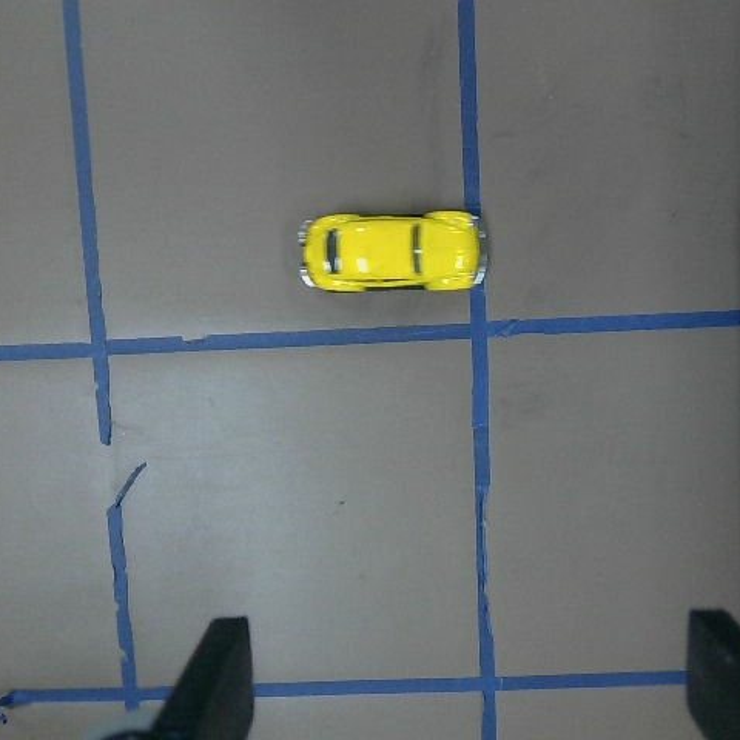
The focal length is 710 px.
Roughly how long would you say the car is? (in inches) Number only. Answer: 4.4
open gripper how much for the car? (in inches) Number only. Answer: 1.7
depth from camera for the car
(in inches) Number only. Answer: 16.9
